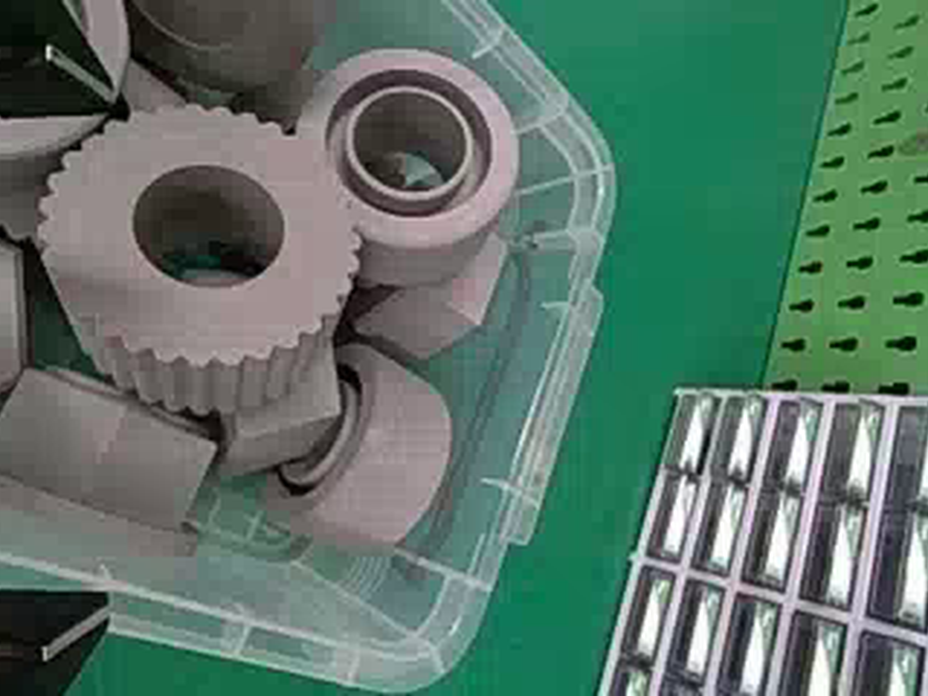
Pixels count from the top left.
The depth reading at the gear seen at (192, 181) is 22.9 centimeters.
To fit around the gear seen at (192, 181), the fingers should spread 9.9 centimeters.
